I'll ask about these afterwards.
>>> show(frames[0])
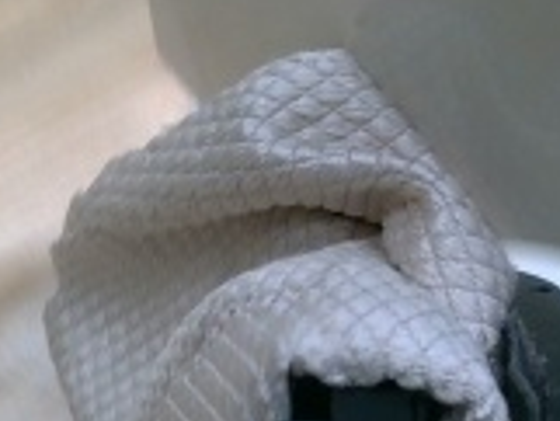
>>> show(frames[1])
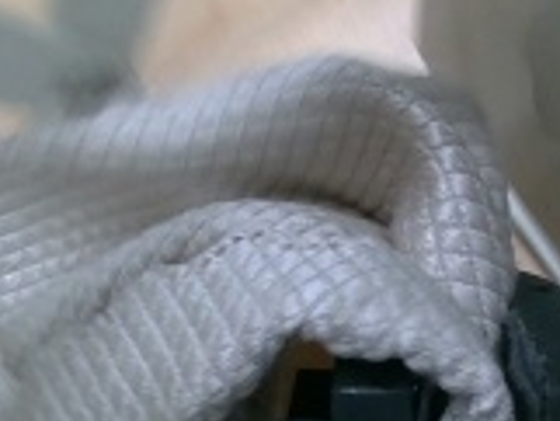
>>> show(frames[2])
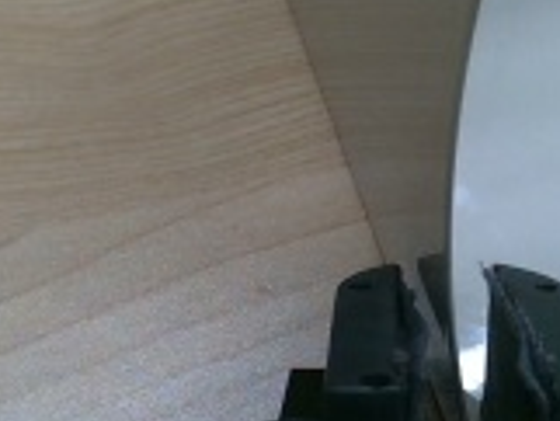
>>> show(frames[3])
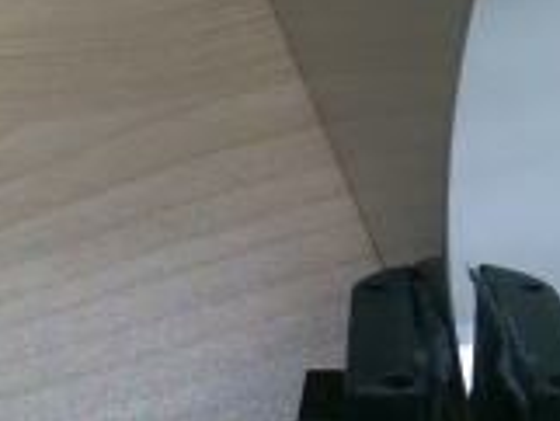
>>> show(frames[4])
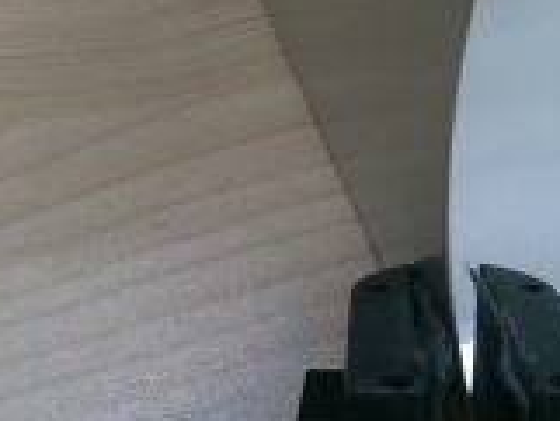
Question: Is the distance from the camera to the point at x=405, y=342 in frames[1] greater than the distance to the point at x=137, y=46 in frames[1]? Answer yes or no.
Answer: no

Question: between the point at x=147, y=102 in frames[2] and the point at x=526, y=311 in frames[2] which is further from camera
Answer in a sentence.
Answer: Comparing the point at x=526, y=311 in frames[2] and the point at x=147, y=102 in frames[2], the more distant object is the point at x=147, y=102 in frames[2].

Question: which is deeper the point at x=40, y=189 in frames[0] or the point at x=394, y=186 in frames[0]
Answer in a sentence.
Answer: Between the point at x=40, y=189 in frames[0] and the point at x=394, y=186 in frames[0], the one lying at greater depth is the point at x=40, y=189 in frames[0].

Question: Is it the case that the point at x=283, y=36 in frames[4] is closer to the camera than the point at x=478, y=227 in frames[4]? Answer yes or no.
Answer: no

